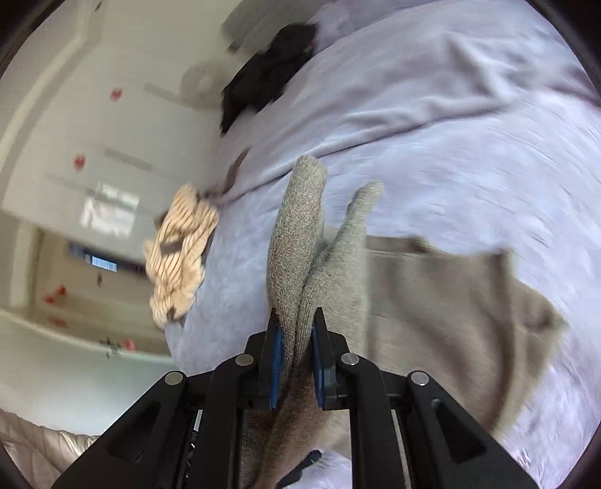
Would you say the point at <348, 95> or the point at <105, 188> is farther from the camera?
The point at <105, 188>
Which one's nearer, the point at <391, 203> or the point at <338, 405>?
The point at <338, 405>
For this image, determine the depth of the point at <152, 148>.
149.1 cm
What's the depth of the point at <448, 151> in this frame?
20.5 cm
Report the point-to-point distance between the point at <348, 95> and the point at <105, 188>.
187.5 cm
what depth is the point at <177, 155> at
164.7 cm
